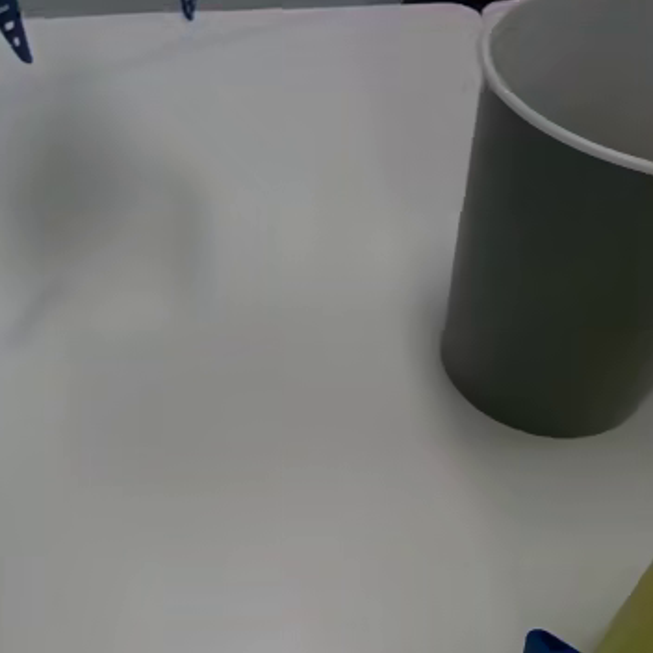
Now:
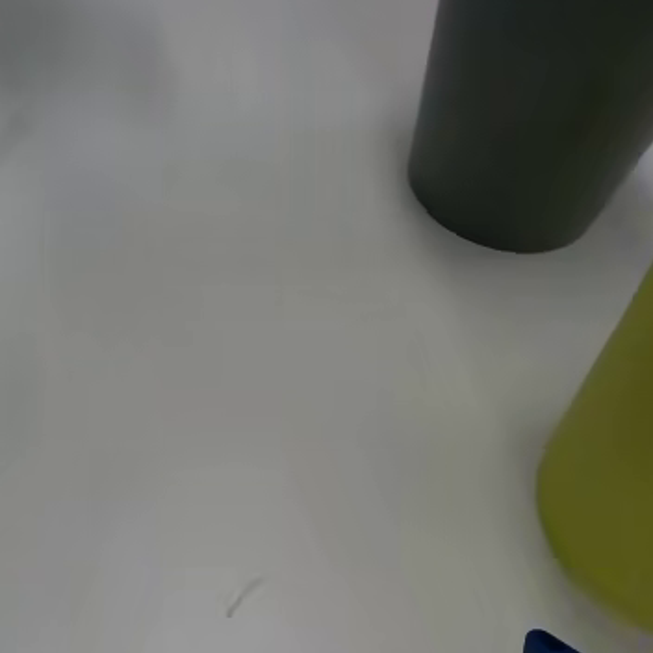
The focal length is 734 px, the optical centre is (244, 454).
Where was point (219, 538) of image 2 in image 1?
out of view
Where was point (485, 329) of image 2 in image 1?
[511, 529]
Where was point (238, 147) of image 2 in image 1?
[266, 318]
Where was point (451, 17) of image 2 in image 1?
[472, 218]
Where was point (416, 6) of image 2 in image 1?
[463, 157]
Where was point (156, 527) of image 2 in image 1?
out of view
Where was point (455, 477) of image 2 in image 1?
out of view
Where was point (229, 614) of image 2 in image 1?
out of view
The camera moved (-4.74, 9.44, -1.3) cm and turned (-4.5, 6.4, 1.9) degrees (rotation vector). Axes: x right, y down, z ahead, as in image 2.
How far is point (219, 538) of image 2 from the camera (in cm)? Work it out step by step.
Match in image 1: out of view, so can't triangulate
Depth ≈ 40.9 cm
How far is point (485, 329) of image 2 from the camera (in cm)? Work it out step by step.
Match in image 1: (511, 529)
Lens distortion: small
With the camera's turn undone = (511, 529) rotated by (4.5, -6.4, -1.9) degrees = (422, 462)
Disparity in y = 462 − 329 = 133 px
Pixels from centre = 462 − 454 = 8 px
Depth = (focal length × move down − pixels from centre × move ahead) / disparity = (734 × 9.44 − 8 × (-1.3)) / 133 = (6928.96 − (-10.4)) / 133 = 6939.36 / 133 = 52.2 cm
